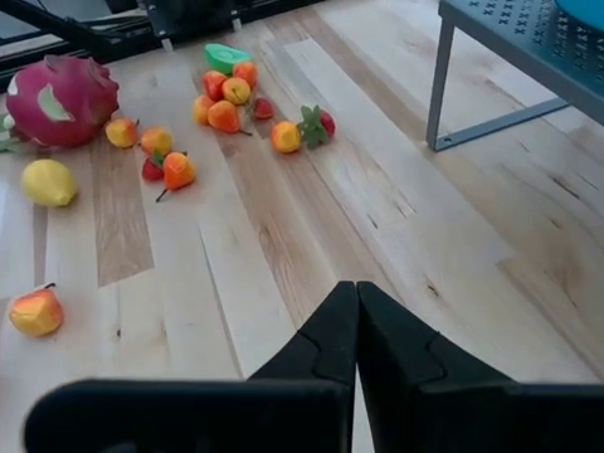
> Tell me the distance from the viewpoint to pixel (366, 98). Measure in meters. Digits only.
0.459
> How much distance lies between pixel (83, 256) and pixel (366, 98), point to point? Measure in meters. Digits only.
0.329
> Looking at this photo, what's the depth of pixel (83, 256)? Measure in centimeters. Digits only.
36.0
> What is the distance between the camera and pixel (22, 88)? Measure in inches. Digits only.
16.1
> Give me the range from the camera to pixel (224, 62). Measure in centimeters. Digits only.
50.4
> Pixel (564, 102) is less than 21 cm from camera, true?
No
